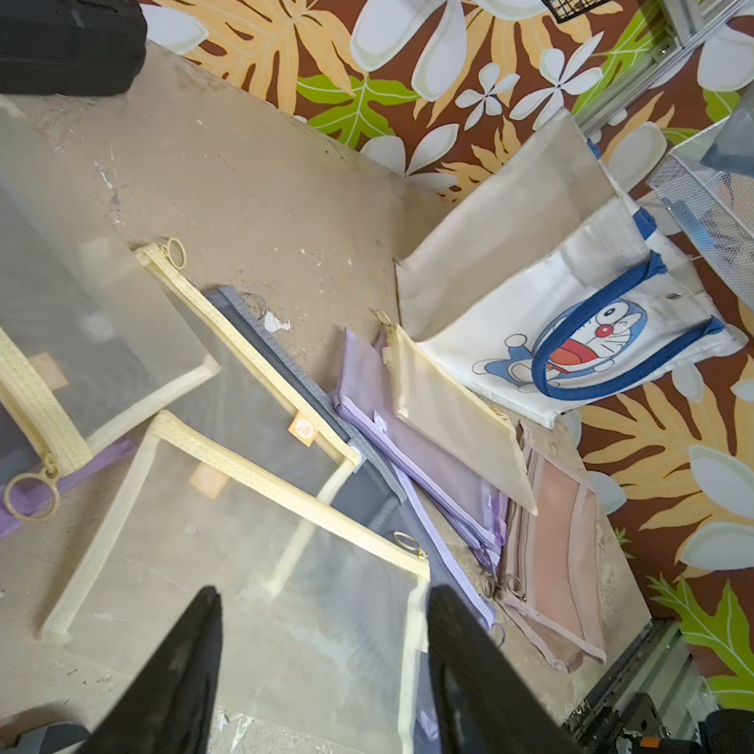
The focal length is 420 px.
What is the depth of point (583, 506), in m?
0.53
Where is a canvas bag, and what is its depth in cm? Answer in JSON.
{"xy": [557, 310], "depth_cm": 43.6}
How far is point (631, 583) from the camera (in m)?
0.59
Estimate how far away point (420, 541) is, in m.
0.35
